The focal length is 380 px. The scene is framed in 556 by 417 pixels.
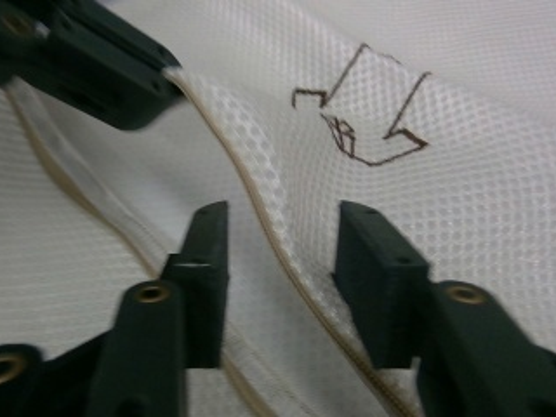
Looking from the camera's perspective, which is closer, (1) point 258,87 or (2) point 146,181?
(2) point 146,181

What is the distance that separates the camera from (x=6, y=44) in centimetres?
8.5

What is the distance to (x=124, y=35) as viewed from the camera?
10.6 cm

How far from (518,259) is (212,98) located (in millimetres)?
97

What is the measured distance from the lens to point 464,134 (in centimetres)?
14.1

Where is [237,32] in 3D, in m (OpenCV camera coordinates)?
(-0.021, -0.089, 0.189)

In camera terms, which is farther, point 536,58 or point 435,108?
point 536,58

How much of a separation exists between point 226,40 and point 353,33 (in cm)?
6.3

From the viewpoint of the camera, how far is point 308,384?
0.09 metres

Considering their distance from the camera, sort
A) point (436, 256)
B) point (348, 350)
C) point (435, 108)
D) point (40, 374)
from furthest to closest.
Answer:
point (435, 108) → point (436, 256) → point (348, 350) → point (40, 374)

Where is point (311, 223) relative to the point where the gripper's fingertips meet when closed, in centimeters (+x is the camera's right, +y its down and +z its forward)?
(1.0, -0.2, 0.9)

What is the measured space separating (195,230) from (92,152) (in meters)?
0.08

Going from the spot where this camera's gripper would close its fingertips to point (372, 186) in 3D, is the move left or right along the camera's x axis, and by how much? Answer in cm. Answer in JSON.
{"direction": "right", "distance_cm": 3.2}

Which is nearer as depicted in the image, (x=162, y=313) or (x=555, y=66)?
(x=162, y=313)

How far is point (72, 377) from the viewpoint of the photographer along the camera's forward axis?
58 millimetres

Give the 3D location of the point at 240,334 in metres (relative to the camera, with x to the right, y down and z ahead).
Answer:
(-0.010, 0.034, 0.100)

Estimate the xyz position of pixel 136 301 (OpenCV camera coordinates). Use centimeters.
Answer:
(-2.4, 1.6, 6.3)

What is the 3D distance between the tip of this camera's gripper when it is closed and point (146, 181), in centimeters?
5.3

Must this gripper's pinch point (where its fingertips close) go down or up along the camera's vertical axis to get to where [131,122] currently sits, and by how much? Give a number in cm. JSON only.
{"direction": "up", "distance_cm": 3.3}

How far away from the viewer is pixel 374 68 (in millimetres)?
167

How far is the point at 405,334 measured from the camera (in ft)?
0.24

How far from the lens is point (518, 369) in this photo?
0.05 m

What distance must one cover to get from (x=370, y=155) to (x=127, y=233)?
3.70 inches

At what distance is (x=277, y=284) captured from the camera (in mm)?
106

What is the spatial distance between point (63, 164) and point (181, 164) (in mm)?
46

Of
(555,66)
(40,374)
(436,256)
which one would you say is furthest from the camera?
(555,66)
